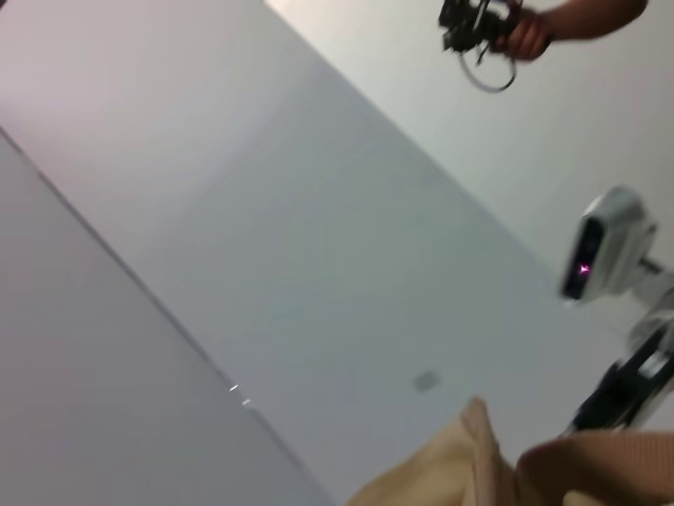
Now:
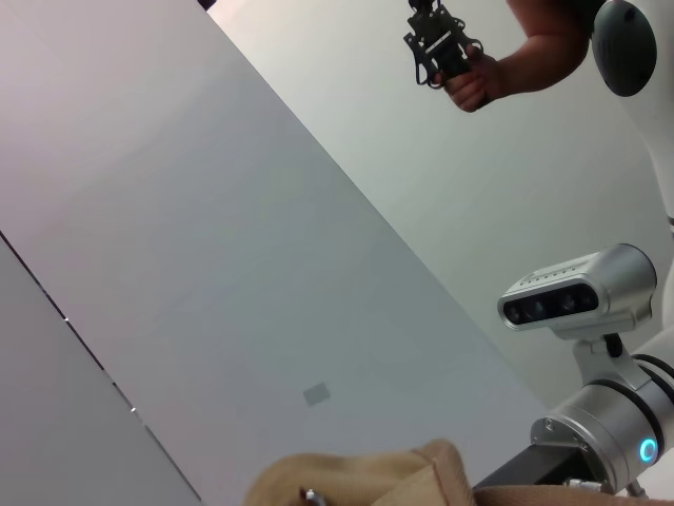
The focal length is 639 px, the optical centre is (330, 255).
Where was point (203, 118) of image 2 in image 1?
[289, 125]
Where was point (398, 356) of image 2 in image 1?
[506, 338]
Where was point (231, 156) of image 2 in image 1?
[319, 158]
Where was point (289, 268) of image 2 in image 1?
[387, 261]
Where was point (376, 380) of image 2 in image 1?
[486, 362]
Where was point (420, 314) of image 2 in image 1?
[524, 294]
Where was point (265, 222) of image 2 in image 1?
[359, 219]
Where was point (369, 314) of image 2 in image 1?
[472, 299]
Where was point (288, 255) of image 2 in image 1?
[384, 249]
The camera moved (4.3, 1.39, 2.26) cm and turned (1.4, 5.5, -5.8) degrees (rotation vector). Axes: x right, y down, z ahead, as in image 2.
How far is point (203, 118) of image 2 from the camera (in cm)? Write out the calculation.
In image 1: (289, 125)
Lens distortion: small
Without the rotation = (289, 125) rotated by (-1.4, -5.5, 5.8) degrees = (240, 133)
Disparity in x = 240 - 203 = 37 px
Pixels from centre = 240 - 330 = -90 px
Depth = (focal length × move right - pixels from centre × move ahead) / disparity = (639 × 4.3 - (-90) × 2.26) / 37 = (2747.7 - (-203.4)) / 37 = 2951.1 / 37 = 79.8 cm
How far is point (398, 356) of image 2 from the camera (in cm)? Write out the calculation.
In image 1: (506, 338)
Lens distortion: small
Without the rotation = (506, 338) rotated by (-1.4, -5.5, 5.8) degrees = (432, 366)
Disparity in x = 432 - 398 = 34 px
Pixels from centre = 432 - 330 = 102 px
Depth = (focal length × move right - pixels from centre × move ahead) / disparity = (639 × 4.3 - 102 × 2.26) / 34 = (2747.7 - 230.52) / 34 = 2517.18 / 34 = 74.0 cm
